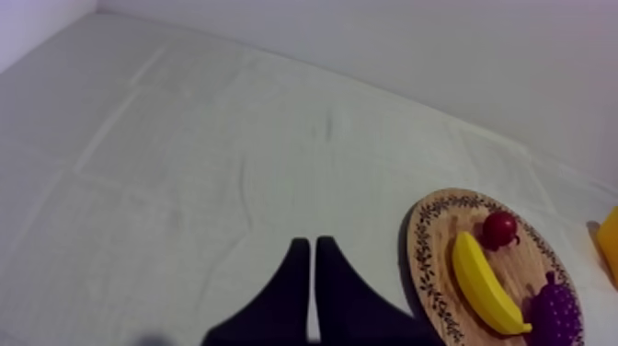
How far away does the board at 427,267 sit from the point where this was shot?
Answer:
Around 14.2 inches.
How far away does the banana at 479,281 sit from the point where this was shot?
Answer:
Around 12.8 inches.
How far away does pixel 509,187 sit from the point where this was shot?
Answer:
Around 22.3 inches.
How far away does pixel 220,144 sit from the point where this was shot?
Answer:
Around 17.0 inches.
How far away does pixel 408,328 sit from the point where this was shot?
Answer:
Around 2.5 inches.
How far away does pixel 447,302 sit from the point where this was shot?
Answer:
Around 13.1 inches.
